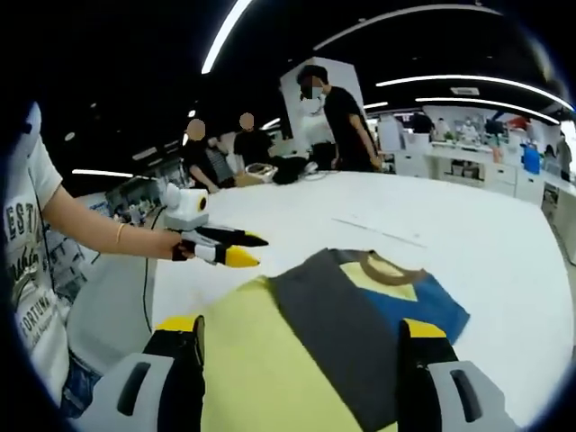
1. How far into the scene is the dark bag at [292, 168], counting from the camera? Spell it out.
One hundred twenty-seven centimetres.
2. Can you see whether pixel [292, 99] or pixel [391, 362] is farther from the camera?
Pixel [292, 99].
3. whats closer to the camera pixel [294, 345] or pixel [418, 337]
Pixel [418, 337].
